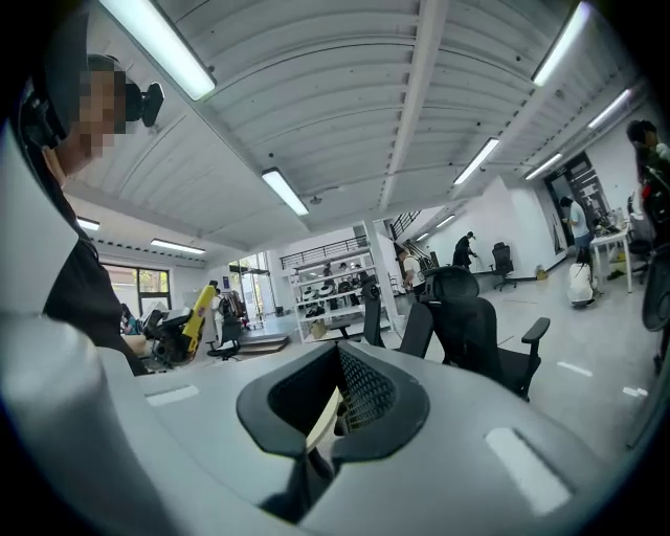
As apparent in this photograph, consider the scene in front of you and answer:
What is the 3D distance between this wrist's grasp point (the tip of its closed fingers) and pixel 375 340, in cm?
141.0

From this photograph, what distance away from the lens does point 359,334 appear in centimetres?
328.9

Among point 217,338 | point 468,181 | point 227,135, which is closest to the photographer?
point 227,135

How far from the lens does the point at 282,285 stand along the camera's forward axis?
5.58 meters

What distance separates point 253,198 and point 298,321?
2.64 metres

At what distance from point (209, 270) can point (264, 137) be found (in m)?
4.95

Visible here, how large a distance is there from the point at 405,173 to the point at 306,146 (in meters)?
1.69

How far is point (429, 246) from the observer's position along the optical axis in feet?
20.78

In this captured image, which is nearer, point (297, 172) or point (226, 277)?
point (297, 172)

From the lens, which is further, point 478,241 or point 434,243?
point 434,243

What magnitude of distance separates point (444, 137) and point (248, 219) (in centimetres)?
376.9

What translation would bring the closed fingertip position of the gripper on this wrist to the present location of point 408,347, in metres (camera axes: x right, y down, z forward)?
(0.412, 0.430, 0.674)

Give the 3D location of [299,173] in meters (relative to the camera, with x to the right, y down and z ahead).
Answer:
(-0.545, -1.300, 2.119)

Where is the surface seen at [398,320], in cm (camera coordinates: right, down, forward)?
(127.9, 124.1, 305.2)

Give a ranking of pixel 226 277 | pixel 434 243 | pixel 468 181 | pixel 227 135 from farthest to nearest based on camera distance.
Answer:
pixel 434 243 > pixel 226 277 > pixel 468 181 > pixel 227 135

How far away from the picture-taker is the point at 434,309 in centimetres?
66.5

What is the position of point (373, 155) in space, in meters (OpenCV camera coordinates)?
(0.539, -1.576, 2.060)

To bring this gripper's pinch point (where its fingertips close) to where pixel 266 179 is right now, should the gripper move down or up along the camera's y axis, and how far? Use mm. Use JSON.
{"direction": "up", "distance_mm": 991}

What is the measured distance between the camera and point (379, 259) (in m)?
3.62

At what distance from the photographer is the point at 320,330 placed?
3255 millimetres

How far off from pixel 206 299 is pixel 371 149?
2454 mm

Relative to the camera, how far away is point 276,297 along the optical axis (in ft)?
17.70

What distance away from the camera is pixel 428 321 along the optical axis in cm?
61.6

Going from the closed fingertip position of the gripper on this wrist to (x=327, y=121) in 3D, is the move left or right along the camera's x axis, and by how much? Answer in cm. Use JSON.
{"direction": "left", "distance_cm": 10.0}

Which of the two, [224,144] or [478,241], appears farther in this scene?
[478,241]

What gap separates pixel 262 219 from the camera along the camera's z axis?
3117mm

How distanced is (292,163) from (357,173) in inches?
42.84
